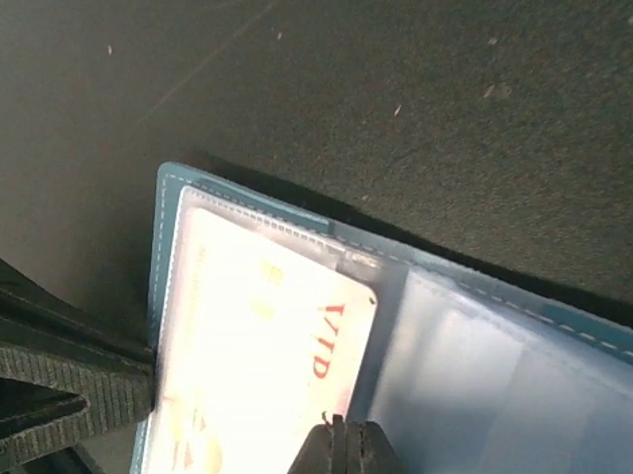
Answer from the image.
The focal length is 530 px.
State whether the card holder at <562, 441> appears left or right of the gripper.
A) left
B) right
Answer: B) right
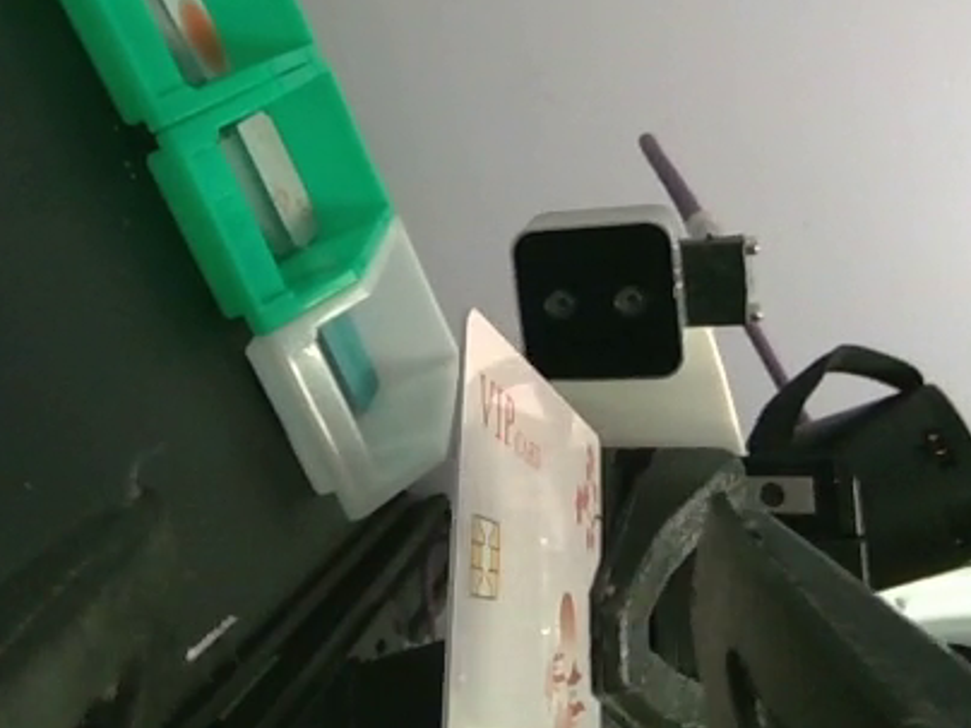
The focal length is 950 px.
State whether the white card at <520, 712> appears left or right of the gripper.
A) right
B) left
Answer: A) right
